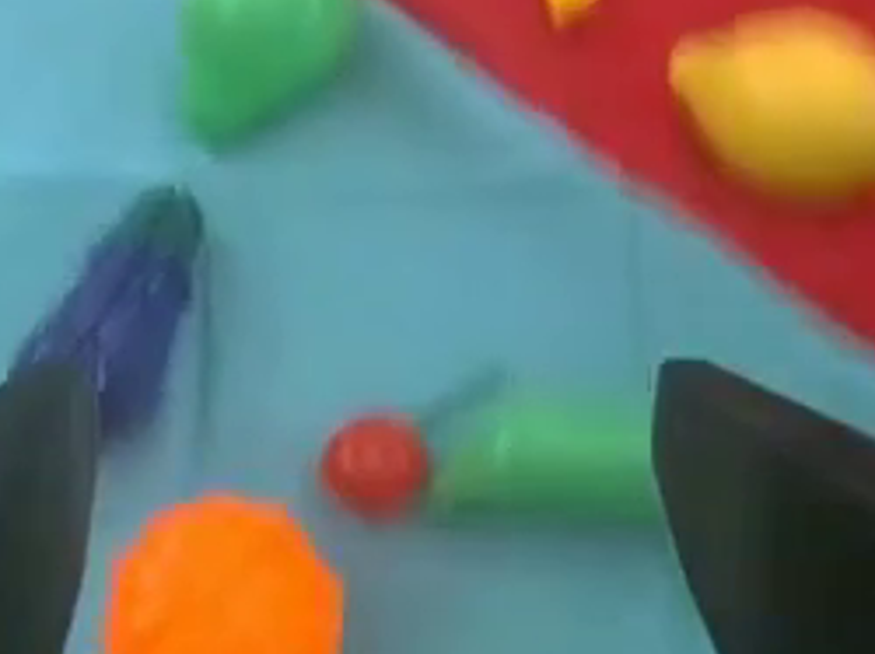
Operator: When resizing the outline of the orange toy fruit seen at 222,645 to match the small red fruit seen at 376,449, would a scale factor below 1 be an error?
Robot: no
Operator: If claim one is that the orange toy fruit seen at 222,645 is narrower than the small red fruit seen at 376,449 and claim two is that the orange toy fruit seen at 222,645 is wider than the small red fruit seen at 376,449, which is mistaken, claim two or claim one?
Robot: claim one
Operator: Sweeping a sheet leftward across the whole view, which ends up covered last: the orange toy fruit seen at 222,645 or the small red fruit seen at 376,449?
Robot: the orange toy fruit
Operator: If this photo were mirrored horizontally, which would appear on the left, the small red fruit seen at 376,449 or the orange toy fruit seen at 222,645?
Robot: the small red fruit
